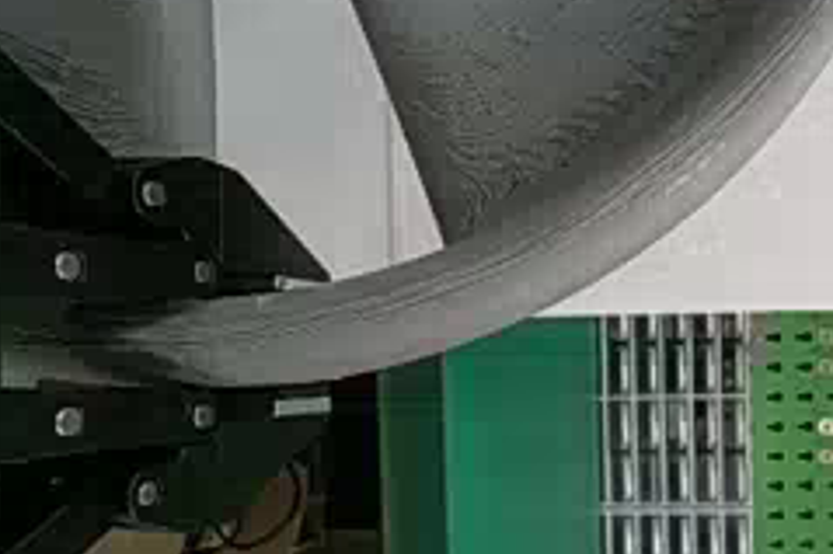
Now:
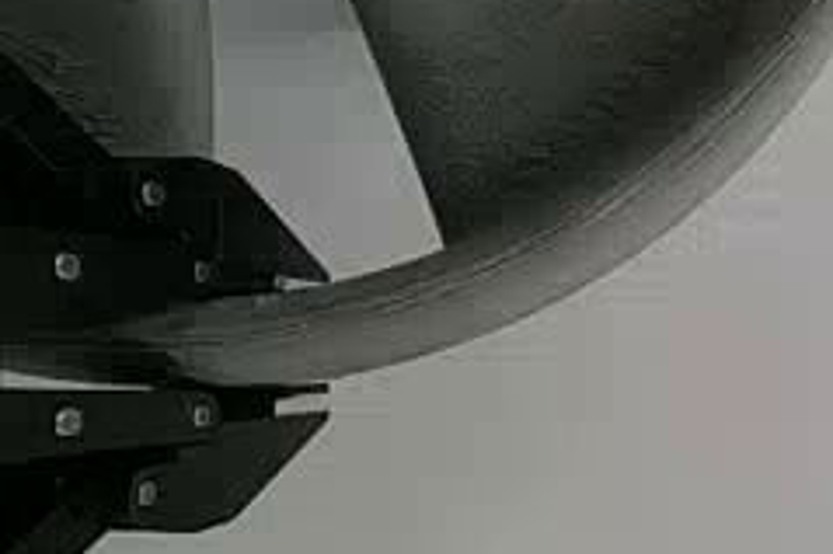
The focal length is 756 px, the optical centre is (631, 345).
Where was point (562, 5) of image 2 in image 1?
moved
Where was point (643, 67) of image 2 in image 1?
moved
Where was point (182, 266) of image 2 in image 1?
on the gripper
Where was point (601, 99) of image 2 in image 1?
moved
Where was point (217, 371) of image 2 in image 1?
on the gripper
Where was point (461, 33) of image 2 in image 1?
moved
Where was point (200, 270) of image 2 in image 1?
on the gripper
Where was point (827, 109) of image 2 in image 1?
out of view
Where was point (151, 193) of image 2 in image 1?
on the gripper
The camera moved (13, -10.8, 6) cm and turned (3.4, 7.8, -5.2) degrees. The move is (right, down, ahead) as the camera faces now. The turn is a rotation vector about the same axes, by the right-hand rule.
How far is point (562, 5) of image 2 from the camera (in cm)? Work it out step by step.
Match in image 1: it moved, so can't triangulate
Estimated depth ~ 13.8 cm
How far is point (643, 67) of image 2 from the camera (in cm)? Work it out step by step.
Match in image 1: it moved, so can't triangulate
Estimated depth ~ 13.8 cm
